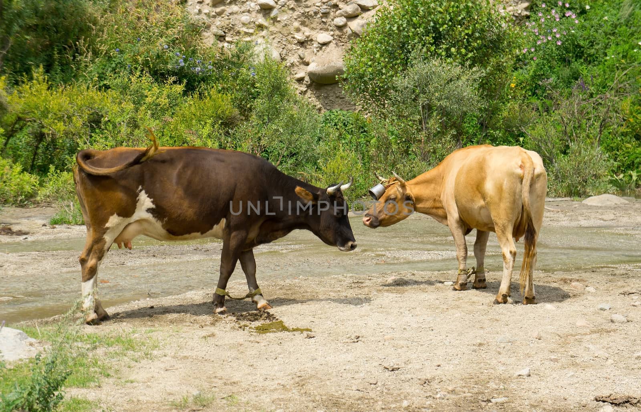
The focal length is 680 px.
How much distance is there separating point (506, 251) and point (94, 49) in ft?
59.9

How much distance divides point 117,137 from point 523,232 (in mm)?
11353

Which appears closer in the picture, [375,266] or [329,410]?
[329,410]

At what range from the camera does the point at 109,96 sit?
18.7 m

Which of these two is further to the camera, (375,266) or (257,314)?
(375,266)

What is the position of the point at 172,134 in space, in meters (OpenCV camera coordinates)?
(-3.90, -1.90, 18.00)

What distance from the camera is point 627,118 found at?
21719 mm

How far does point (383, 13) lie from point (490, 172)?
14.3 meters

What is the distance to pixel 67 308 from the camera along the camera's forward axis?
7.73m

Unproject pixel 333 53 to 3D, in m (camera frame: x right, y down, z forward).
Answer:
(0.54, -6.09, 27.19)

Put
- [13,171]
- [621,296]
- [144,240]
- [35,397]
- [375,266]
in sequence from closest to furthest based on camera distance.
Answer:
[35,397] → [621,296] → [375,266] → [144,240] → [13,171]

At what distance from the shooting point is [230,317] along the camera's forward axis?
24.3 ft

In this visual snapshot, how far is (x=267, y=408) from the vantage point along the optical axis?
4676 millimetres

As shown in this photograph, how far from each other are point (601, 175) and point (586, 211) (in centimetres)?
367

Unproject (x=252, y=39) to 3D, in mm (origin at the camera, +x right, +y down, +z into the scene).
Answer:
(-2661, -6585, 26844)

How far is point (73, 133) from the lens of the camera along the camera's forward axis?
1800cm

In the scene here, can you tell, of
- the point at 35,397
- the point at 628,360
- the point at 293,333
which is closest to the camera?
the point at 35,397

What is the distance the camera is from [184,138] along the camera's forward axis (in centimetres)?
1795

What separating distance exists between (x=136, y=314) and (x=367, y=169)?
12887mm

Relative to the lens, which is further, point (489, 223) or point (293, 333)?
point (489, 223)

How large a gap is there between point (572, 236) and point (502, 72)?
9266 millimetres

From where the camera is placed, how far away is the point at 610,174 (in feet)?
70.2

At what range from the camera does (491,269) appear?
33.9 ft
